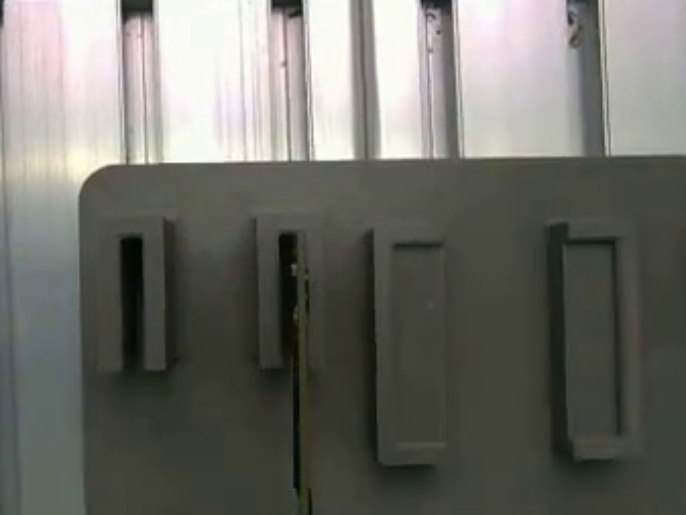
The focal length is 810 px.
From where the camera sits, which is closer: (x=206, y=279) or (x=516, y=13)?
(x=206, y=279)

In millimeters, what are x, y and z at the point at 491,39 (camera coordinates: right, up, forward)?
(39, 58, 220)

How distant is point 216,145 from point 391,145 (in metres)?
0.046

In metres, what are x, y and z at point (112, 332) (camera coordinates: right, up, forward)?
(-0.054, -0.018, 0.184)

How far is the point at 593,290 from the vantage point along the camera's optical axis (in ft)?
0.674

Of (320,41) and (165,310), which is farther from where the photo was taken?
(320,41)

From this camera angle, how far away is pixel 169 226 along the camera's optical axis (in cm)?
19.7

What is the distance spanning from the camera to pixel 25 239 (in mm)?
204

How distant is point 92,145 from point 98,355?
0.058m

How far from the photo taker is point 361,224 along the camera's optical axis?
0.204 m

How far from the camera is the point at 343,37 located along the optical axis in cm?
21.6

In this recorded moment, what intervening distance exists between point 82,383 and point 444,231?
0.100 meters

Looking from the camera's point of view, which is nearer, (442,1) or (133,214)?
(133,214)

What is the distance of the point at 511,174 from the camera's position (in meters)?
0.211

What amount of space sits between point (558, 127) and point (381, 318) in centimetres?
7.3

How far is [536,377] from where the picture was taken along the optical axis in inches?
8.28

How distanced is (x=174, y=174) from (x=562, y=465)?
0.124 meters

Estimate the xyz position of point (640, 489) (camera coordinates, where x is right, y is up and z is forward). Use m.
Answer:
(0.076, -0.060, 0.215)

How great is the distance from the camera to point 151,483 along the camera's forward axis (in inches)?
7.86

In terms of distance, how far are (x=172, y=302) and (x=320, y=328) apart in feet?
0.123

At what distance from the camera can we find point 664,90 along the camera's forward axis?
0.226m
